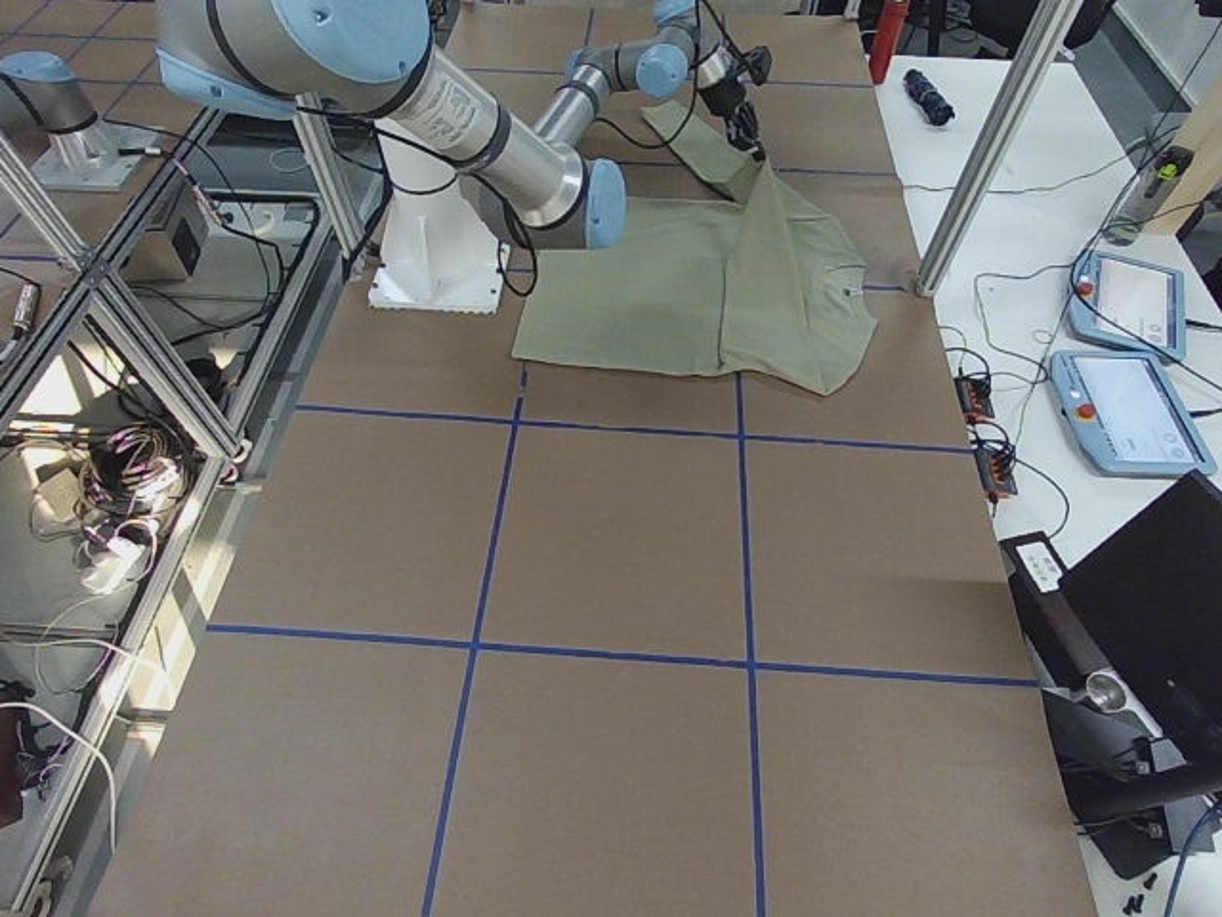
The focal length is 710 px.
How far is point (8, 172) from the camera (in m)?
1.333
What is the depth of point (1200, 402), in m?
1.417
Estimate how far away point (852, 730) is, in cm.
95.6
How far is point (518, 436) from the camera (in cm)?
123.5
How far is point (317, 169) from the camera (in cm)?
127.9
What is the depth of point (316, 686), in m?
0.987
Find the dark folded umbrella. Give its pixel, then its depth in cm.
(938, 111), 196.2 cm
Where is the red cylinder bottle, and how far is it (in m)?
(888, 31), 1.990 m
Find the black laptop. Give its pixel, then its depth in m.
(1127, 642), 0.922 m
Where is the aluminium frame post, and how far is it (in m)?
(1007, 132), 1.132 m
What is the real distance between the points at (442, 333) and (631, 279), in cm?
39.8
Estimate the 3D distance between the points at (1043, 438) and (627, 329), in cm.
83.3
